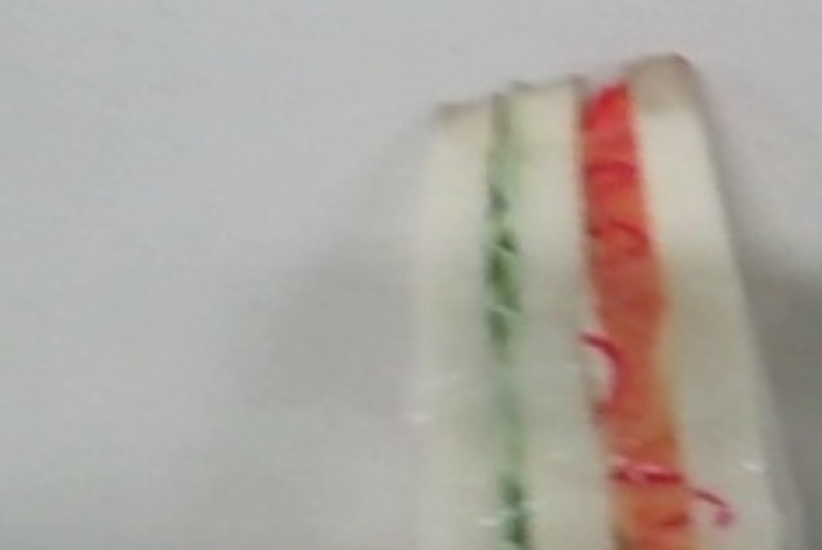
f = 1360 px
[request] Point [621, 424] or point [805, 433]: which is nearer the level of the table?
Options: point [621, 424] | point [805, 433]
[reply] point [805, 433]
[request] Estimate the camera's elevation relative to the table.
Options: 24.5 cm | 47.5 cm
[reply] 24.5 cm
